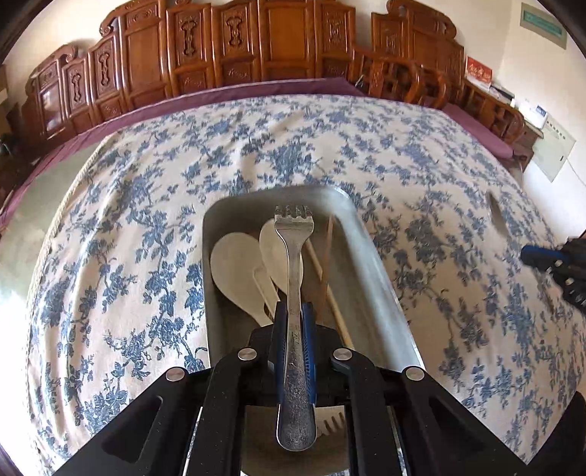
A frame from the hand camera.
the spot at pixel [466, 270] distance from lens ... 21.3 centimeters
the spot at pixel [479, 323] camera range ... 17.4 centimeters
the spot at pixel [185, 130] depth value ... 38.5 centimeters
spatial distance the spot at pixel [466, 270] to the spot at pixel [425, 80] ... 67.9 centimeters
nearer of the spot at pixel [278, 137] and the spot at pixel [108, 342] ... the spot at pixel [108, 342]
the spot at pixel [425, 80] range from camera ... 53.7 centimeters
